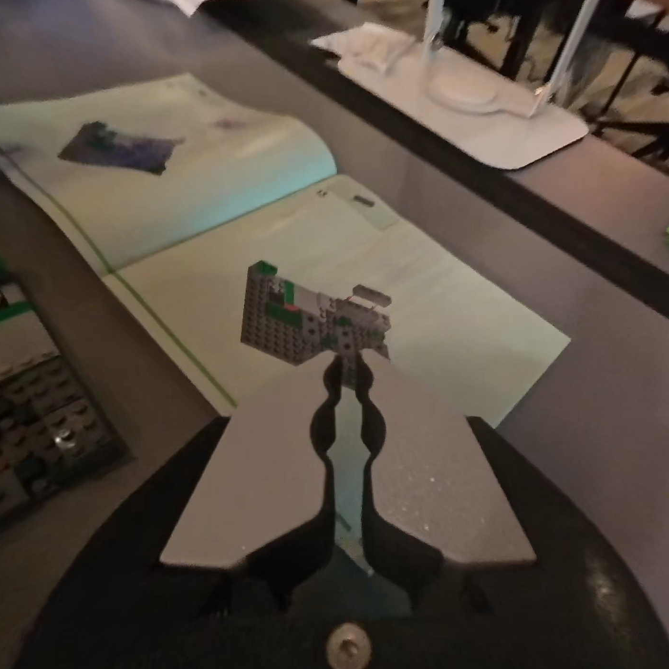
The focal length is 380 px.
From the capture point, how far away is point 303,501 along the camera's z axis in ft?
0.231

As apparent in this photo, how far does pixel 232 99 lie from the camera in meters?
0.360

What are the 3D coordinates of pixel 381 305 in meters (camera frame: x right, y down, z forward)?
(0.027, -0.014, 0.221)

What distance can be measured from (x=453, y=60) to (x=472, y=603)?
54.2 cm

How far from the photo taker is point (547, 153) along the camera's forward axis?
358 mm

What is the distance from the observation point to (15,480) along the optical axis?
0.140m

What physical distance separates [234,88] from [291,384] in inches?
14.00

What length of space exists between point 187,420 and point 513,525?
0.469 feet

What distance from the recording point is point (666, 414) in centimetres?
19.5

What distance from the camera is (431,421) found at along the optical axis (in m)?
0.091

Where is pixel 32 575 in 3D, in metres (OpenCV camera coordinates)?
(-0.103, 0.084, 0.127)

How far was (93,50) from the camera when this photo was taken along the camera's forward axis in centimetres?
38.7

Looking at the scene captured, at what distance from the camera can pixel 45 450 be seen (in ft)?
0.494

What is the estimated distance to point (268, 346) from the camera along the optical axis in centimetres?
19.5

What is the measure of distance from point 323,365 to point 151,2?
547 mm

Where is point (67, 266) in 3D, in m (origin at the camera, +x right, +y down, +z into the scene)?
(-0.143, -0.033, 0.219)
